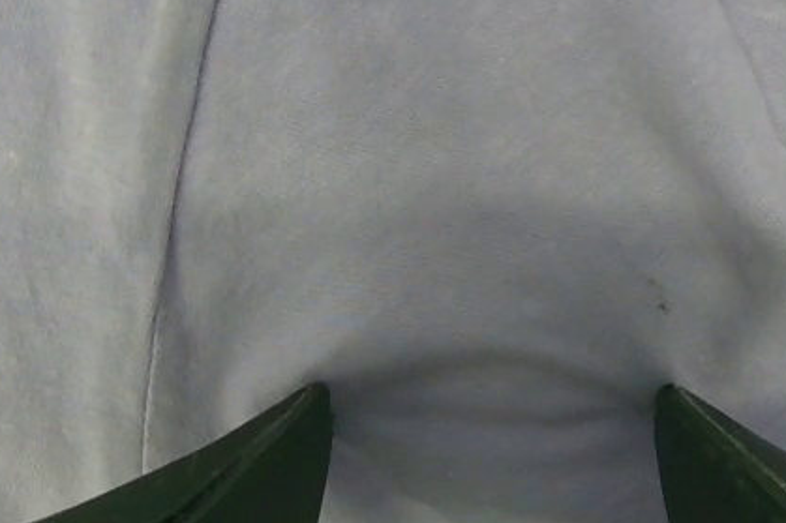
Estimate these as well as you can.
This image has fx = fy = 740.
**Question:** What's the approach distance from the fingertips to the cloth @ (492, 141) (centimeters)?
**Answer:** Roughly 3.0cm.

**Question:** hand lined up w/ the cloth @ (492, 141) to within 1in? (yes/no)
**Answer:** no

